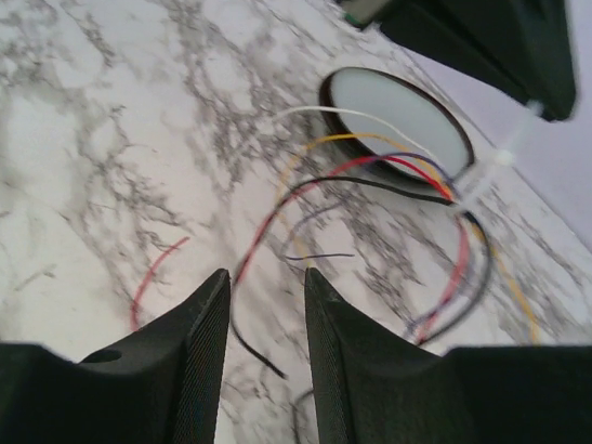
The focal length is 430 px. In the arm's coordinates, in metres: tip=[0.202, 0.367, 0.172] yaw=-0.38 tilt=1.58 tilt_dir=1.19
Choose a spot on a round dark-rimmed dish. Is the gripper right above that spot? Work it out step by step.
Round dark-rimmed dish: pixel (447, 140)
Where the gripper would land: (195, 415)
Error right in the image ≈ 0.260 m
Error up in the image ≈ 0.330 m
Image right, in the arm's axes = (cos(yaw), sin(yaw)) = (cos(-0.38), sin(-0.38)) = (0.929, -0.371)
Image up, in the arm's axes = (-sin(yaw), cos(yaw)) = (0.371, 0.929)
Move = error right × image right + error up × image up = 0.260 × (0.929, -0.371) + 0.330 × (0.371, 0.929) = (0.364, 0.210) m
Target = tip + move = (0.202, 0.367) + (0.364, 0.210) = (0.566, 0.577) m
Distance to move = √(0.364² + 0.210²) = 0.420 m
Lined up (within 0.02 m)? 0.420 ≥ 0.02, so no
